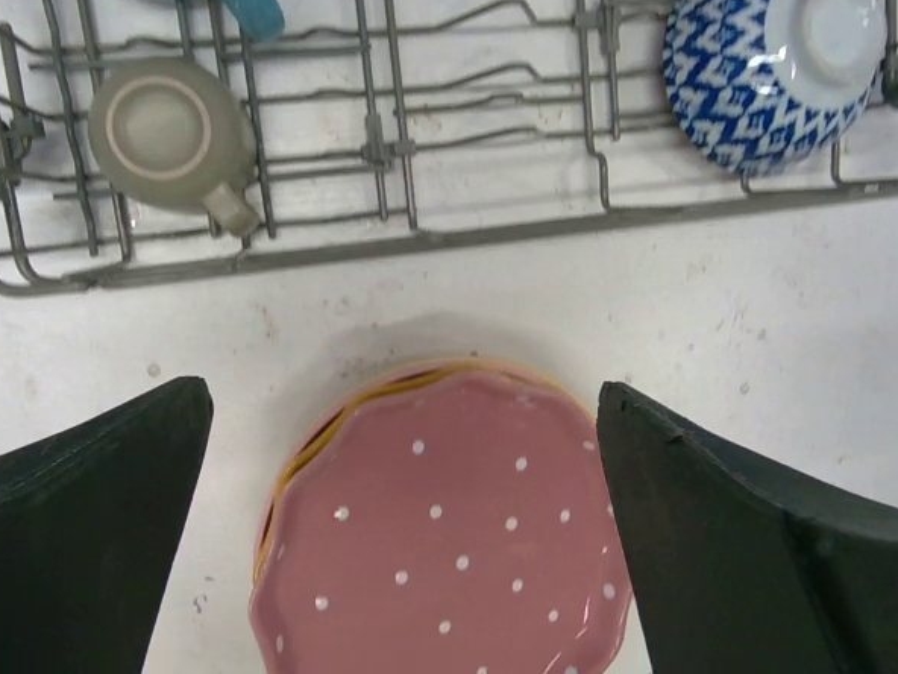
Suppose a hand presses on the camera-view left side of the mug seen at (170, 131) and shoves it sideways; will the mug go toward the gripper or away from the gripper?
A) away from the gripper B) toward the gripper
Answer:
B
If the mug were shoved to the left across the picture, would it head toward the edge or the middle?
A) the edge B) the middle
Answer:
A
